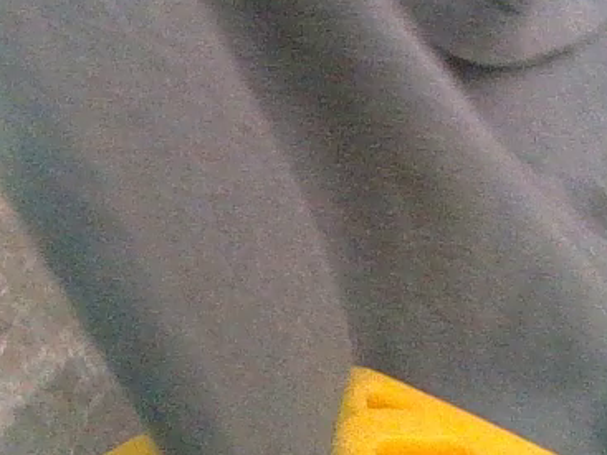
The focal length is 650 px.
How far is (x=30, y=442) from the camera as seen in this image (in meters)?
0.156

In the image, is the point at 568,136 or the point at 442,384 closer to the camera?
the point at 442,384

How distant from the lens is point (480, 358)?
15.3 centimetres

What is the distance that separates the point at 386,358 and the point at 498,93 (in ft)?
0.328

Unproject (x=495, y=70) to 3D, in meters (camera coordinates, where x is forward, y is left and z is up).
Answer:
(0.210, -0.064, 0.052)

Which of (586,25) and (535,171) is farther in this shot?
(586,25)

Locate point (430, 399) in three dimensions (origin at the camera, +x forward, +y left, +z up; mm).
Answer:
(82, -16, -21)

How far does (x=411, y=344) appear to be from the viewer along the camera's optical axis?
0.504 ft

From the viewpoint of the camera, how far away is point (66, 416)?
0.520ft

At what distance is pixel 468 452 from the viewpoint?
7.2 centimetres

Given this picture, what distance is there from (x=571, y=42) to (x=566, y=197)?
0.206ft

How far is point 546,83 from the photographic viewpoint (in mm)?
208

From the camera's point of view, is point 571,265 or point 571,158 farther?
point 571,158

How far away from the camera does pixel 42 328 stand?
168mm

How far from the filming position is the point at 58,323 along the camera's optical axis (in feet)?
0.554

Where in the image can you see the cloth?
(506, 197)
